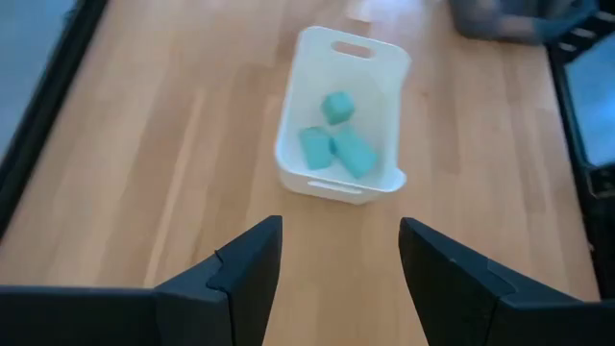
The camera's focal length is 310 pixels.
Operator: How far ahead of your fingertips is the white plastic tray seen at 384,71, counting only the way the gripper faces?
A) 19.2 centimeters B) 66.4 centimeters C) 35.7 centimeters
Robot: C) 35.7 centimeters
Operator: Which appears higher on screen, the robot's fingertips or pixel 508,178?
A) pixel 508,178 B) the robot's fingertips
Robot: A) pixel 508,178
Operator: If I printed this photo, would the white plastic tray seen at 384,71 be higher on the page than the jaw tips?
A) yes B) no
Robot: A) yes
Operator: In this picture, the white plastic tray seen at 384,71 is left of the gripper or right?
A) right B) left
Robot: A) right
